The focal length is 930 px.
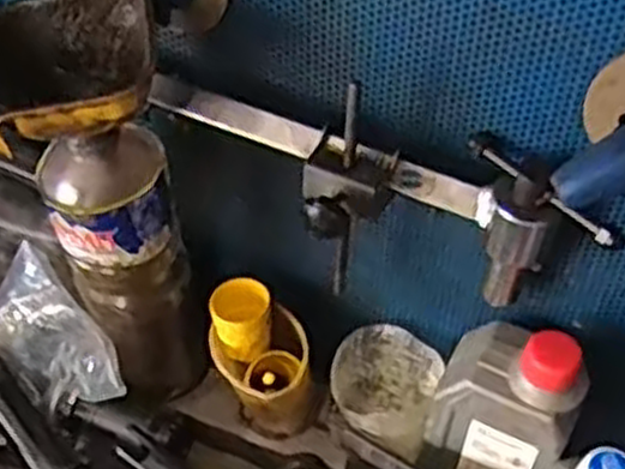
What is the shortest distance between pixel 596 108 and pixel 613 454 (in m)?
0.182

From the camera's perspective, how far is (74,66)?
520mm

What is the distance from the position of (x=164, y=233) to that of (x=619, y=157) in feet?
0.914

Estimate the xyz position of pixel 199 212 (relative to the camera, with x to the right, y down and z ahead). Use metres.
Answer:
(-0.078, -0.015, 0.640)

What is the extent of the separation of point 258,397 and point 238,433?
0.210ft

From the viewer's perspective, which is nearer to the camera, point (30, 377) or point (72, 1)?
point (72, 1)

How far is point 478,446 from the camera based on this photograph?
1.848 ft

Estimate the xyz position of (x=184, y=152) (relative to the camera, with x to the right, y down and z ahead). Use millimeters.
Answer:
(-85, -54, 620)

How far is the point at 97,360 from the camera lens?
62.3 cm

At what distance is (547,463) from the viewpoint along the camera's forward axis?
0.542 m

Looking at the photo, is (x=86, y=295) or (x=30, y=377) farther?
(x=30, y=377)

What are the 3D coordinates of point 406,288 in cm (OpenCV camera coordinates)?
(6.0, 3.5, 60.1)

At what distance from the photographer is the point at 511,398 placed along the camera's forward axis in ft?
1.709

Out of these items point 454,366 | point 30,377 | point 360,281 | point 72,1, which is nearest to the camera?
point 72,1

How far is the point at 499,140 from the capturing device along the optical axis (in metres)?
0.479

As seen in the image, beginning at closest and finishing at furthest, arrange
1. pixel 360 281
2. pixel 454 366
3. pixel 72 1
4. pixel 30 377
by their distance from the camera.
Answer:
pixel 72 1
pixel 454 366
pixel 360 281
pixel 30 377

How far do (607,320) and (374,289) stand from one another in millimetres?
149

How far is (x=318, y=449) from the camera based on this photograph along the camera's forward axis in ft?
2.198

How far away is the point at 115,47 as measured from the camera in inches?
20.20

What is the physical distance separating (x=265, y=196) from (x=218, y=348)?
0.372 feet

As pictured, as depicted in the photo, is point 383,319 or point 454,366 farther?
point 383,319

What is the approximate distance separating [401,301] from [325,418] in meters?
0.128

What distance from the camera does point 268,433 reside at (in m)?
0.682
